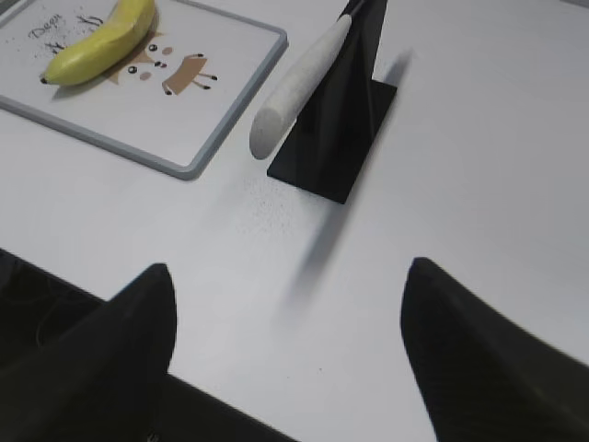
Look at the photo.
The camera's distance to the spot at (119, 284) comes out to 35.9 cm.
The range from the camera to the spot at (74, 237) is 38.0 cm.
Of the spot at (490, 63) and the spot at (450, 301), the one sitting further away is the spot at (490, 63).
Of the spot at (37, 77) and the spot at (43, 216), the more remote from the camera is the spot at (37, 77).
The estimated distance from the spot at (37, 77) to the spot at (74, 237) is 20.1 cm.
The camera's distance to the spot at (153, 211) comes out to 39.5 cm.
